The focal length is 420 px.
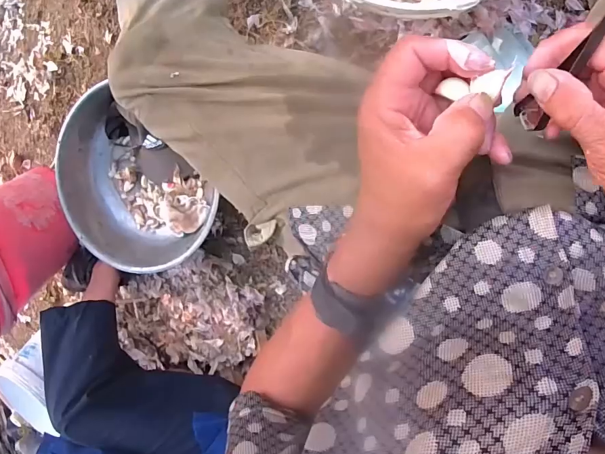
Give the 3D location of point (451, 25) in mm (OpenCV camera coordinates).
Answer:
(225, -323, 578)

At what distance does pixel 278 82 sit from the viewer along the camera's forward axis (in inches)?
15.72

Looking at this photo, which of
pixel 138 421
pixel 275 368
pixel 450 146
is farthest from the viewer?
pixel 138 421

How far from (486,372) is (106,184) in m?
0.87

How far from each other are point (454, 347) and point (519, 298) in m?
0.05

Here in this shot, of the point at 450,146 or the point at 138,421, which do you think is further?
the point at 138,421

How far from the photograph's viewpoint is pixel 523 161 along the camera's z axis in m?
0.30

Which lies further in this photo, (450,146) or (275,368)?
(275,368)

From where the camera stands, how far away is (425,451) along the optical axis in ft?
0.55

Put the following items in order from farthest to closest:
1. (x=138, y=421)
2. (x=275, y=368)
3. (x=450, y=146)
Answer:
1. (x=138, y=421)
2. (x=275, y=368)
3. (x=450, y=146)

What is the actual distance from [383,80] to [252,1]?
565mm

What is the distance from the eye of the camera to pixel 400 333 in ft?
0.85

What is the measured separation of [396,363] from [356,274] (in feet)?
0.21

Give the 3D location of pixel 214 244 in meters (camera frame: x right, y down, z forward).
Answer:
(-0.204, 0.039, 0.949)

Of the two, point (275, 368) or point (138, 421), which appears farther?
point (138, 421)

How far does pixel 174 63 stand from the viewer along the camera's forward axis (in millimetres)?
404

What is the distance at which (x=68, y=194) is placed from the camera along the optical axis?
0.78m

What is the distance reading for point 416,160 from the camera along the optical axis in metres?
0.21

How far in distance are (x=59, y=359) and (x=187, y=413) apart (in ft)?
0.93

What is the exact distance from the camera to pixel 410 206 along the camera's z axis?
0.22 metres

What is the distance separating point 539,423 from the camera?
15.1cm

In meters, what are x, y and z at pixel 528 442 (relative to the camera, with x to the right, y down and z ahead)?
(0.095, 0.096, 0.146)

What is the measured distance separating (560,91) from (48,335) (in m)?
0.92
